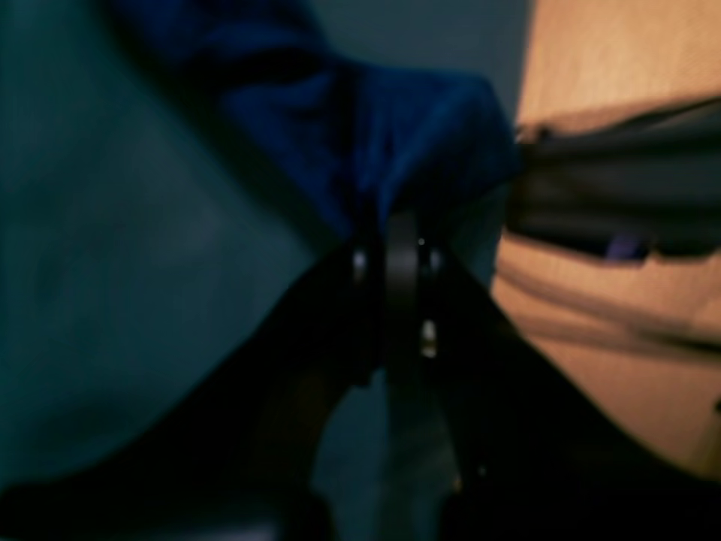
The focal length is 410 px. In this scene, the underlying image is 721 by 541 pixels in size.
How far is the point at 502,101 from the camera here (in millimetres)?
161

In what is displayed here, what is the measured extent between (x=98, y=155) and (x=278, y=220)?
0.056m

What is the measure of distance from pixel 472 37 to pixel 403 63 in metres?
0.030

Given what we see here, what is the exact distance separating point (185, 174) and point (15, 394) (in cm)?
8.8

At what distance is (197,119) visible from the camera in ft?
0.441

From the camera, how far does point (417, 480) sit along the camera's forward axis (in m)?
0.184

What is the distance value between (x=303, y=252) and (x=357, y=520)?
0.401ft

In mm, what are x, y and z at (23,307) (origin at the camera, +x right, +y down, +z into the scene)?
(-103, 11, 132)

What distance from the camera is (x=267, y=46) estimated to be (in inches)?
4.97

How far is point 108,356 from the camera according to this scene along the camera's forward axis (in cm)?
14.2

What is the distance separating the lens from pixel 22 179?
4.96 inches

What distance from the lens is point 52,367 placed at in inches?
5.43

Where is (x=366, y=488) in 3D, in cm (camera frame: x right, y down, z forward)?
(0.3, 9.6, 17.8)

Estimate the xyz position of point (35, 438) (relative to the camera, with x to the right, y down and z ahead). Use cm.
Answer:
(-10.6, 5.5, 14.1)

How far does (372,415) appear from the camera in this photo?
172 mm

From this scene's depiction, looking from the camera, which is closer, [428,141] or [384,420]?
[428,141]

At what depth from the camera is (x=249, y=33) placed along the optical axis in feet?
0.414

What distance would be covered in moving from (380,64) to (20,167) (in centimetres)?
11.6
